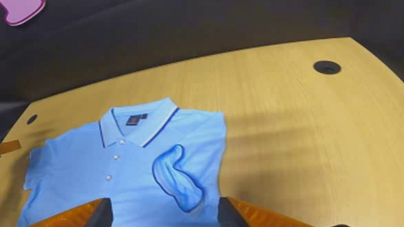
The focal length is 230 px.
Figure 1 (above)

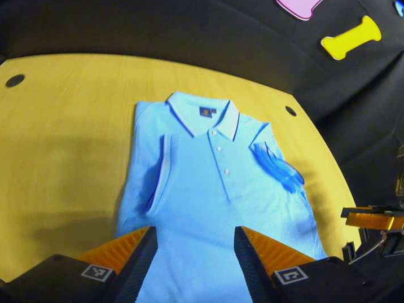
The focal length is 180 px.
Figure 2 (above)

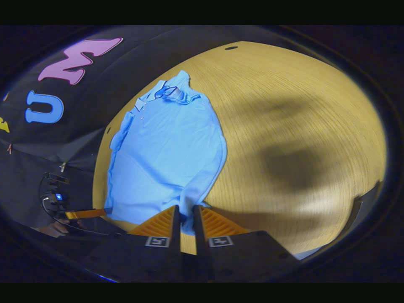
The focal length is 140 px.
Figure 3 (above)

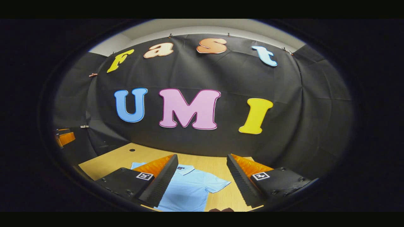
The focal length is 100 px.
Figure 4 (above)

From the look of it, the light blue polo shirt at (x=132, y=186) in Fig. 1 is 13 in from the camera.
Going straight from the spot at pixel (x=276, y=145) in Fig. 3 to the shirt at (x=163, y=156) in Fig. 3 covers 8 in.
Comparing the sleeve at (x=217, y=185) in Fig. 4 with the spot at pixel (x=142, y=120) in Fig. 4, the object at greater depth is the spot at pixel (x=142, y=120) in Fig. 4.
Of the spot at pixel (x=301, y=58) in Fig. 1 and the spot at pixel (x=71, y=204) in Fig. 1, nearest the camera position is the spot at pixel (x=71, y=204) in Fig. 1.
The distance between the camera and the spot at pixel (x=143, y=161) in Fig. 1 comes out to 14 in.
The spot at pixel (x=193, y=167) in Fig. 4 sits 26 in from the camera.
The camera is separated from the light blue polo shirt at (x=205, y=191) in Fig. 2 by 11 in.
